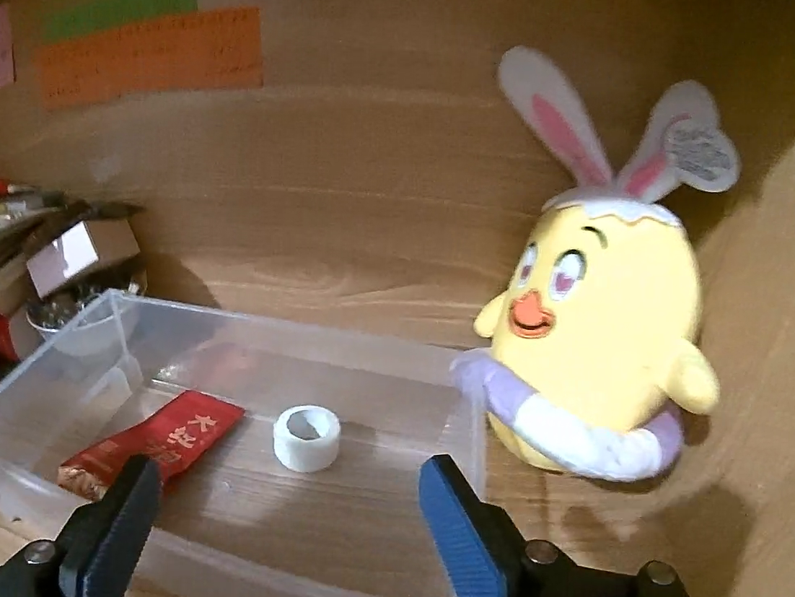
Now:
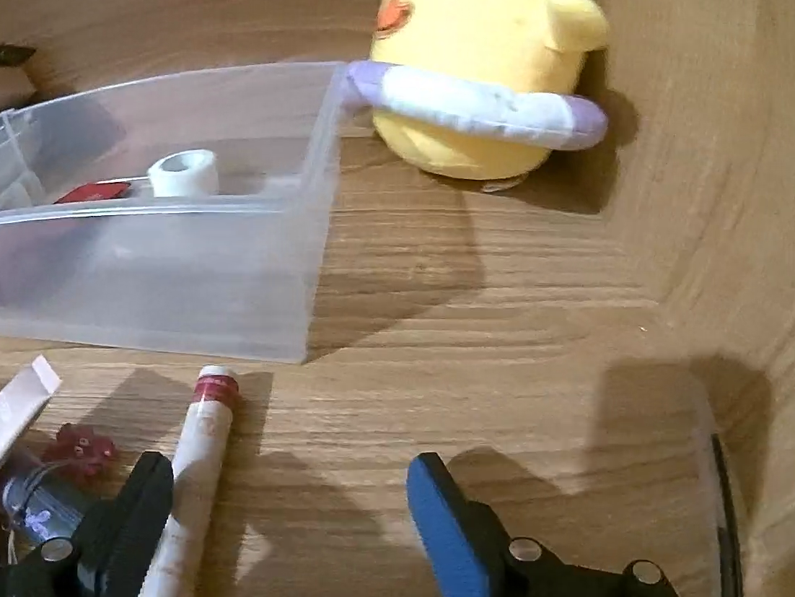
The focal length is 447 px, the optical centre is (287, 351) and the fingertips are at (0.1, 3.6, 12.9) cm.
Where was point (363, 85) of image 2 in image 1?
[496, 401]
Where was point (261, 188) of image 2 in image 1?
[374, 453]
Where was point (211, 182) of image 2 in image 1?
[335, 450]
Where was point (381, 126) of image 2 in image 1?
[495, 423]
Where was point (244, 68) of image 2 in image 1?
[378, 335]
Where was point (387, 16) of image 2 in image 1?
[526, 311]
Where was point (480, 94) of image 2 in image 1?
[596, 446]
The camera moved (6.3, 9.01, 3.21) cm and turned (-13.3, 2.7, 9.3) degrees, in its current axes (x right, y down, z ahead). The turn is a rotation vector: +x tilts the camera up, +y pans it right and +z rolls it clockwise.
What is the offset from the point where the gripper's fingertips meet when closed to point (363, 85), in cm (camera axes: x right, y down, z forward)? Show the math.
In image 1: (496, 401)
Lens distortion: too large to triangulate
Estimated depth ~ 19.0 cm
Right of the camera ~ 3.8 cm
Down from the camera ~ -13.1 cm
Offset = (right, down, depth) - fingertips = (3.8, -13.1, 19.0) - (0.1, 3.6, 12.9) = (3.7, -16.7, 6.1) cm
Would the fingertips close on that exact spot? no
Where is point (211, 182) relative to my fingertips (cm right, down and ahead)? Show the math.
In image 1: (335, 450)
Lens distortion: too large to triangulate
Estimated depth ~ 24.1 cm
Right of the camera ~ -4.3 cm
Down from the camera ~ -9.7 cm
Offset = (right, down, depth) - fingertips = (-4.3, -9.7, 24.1) - (0.1, 3.6, 12.9) = (-4.4, -13.3, 11.2) cm
Would the fingertips close on that exact spot? no
